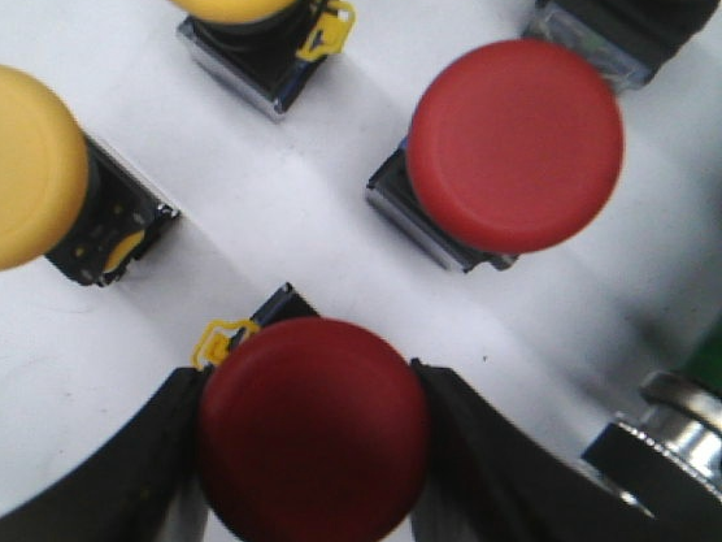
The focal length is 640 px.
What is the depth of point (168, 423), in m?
0.097
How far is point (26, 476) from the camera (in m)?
0.189
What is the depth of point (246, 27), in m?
0.136
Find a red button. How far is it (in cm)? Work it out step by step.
Location: (516, 139)
Endpoints: (408, 146), (622, 146)
Size in pixels = 622 - 408 = 214 px
True size ≈ 3.8 cm
Depth = focal length × true size / size in pixels = 640 × 3.8 / 214 = 11.4 cm
